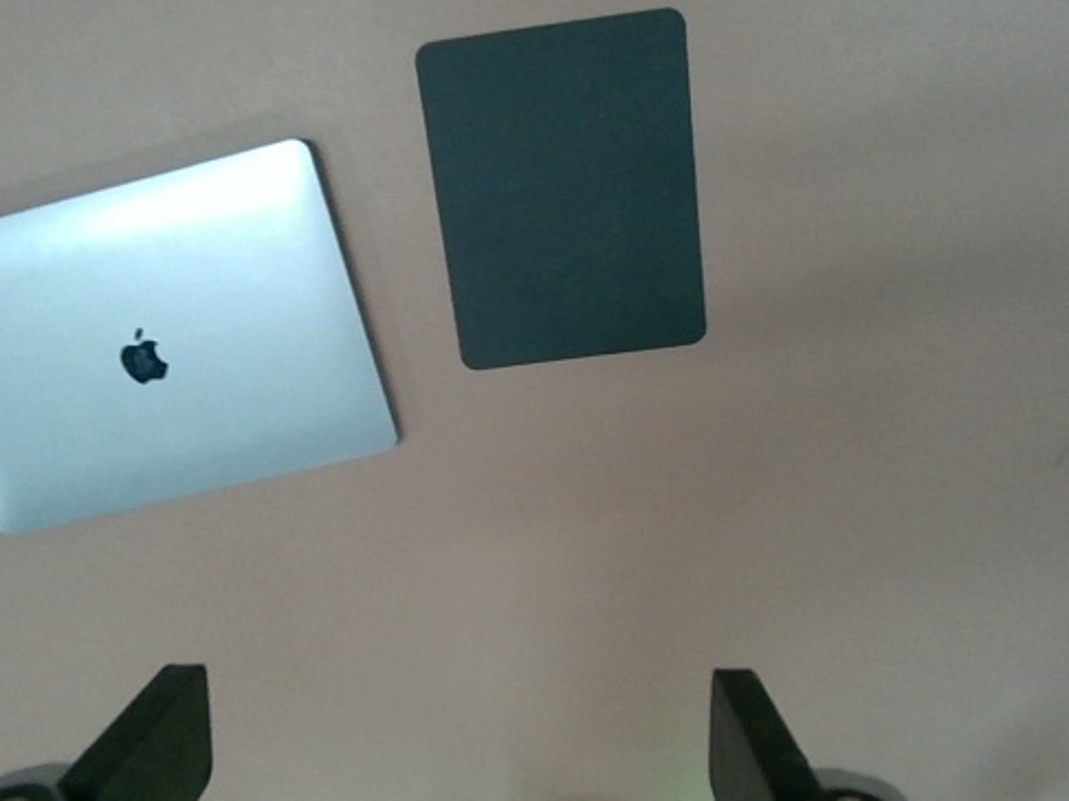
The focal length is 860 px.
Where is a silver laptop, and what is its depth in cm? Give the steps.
Pixel: (141, 342)
Opposite edges: (92, 195), (173, 499)
Size in pixels = sqrt((173 - 92)^2 + (499 - 195)^2) = 315 px
Real size ≈ 21.2 cm
Depth = focal length * real size / size in pixels = 860 * 21.2 / 315 = 57.9 cm
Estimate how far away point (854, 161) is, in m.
0.53
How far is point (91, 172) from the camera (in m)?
0.54
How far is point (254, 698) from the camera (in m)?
0.66
